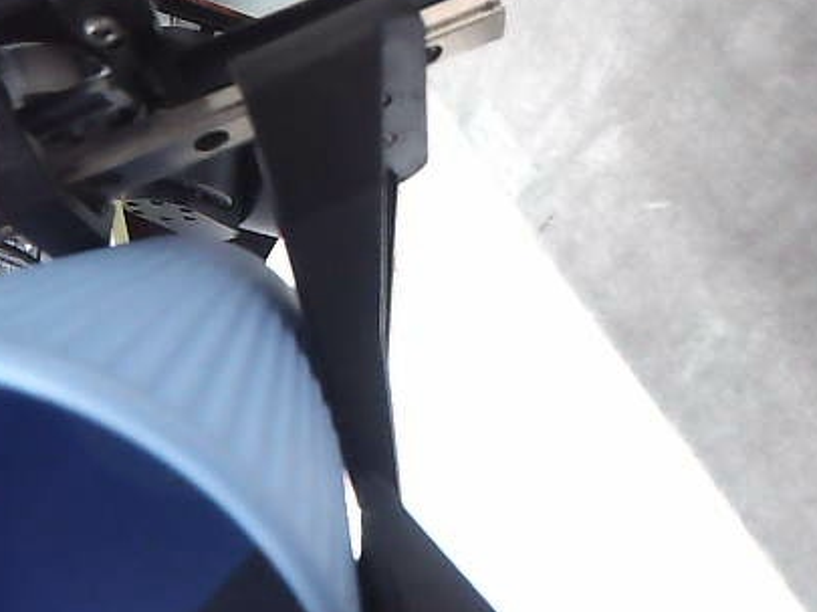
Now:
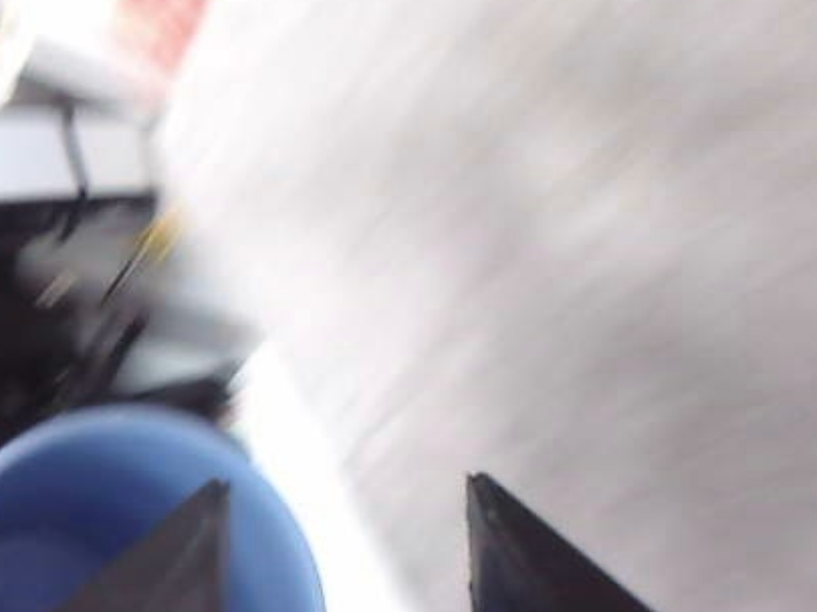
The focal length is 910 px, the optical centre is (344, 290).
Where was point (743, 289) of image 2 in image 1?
out of view
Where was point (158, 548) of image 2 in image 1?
on the gripper
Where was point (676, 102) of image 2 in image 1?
out of view
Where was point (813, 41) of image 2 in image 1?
out of view
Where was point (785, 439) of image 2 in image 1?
out of view
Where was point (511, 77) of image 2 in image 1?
out of view
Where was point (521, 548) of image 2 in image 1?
on the gripper
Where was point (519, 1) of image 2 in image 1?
out of view
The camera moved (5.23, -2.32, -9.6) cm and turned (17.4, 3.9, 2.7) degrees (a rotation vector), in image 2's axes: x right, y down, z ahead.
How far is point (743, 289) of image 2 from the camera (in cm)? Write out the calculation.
Match in image 1: out of view, so can't triangulate
Depth ≈ 28.6 cm
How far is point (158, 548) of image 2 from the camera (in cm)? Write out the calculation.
Match in image 1: it moves with the camera, so can't triangulate
Depth ≈ 10.2 cm
